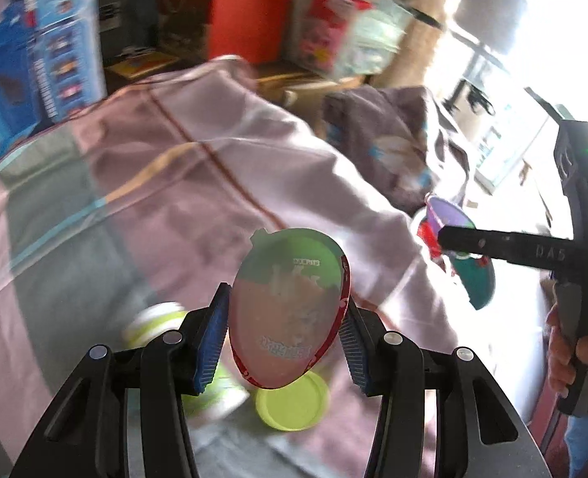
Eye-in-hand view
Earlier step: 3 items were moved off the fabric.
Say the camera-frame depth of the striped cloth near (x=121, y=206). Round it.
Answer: about 24 centimeters
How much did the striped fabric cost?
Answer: I can't tell the fabric's price from a photo.
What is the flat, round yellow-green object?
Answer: It looks like a plastic lid.
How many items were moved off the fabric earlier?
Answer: 3 items were moved off the fabric.
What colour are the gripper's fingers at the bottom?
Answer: They are black.
